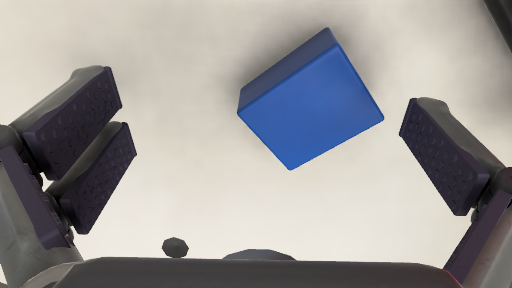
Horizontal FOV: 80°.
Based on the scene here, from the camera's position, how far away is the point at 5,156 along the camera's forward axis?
2.91 inches

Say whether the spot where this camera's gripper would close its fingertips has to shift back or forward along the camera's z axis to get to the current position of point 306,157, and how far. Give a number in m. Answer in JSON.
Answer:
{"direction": "forward", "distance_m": 0.039}

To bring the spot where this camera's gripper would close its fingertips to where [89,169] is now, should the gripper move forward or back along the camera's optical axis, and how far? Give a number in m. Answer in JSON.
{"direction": "back", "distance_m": 0.023}

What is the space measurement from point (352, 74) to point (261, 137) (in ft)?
0.183

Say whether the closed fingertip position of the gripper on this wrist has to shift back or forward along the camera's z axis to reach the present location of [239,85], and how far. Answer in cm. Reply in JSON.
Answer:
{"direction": "forward", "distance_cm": 4.6}

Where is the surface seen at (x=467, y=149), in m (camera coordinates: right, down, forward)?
(0.067, 0.002, 0.096)

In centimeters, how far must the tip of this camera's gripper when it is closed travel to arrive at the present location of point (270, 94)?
2.1

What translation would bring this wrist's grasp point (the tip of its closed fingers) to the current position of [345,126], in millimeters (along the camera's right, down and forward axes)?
(44, 4, 26)

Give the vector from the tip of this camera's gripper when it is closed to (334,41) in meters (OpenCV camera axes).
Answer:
(0.033, -0.034, 0.005)

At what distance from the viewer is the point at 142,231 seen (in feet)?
0.857

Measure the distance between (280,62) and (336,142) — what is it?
53mm

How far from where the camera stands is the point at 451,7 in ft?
0.495

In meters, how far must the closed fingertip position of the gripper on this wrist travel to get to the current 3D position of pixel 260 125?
0.028

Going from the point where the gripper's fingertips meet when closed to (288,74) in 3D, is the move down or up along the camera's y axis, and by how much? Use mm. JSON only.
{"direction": "up", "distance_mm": 21}

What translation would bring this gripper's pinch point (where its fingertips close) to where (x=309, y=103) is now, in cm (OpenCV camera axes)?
(2.4, -0.7, 1.9)

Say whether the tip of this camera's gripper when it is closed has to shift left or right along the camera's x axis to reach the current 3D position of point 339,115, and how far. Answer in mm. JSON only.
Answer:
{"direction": "right", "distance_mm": 39}

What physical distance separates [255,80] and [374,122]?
0.068m

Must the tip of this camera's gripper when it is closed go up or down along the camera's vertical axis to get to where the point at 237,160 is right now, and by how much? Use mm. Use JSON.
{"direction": "down", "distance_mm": 24}

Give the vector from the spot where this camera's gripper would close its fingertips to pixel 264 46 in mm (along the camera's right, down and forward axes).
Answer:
(2, -40, 33)

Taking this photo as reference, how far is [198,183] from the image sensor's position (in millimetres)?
226
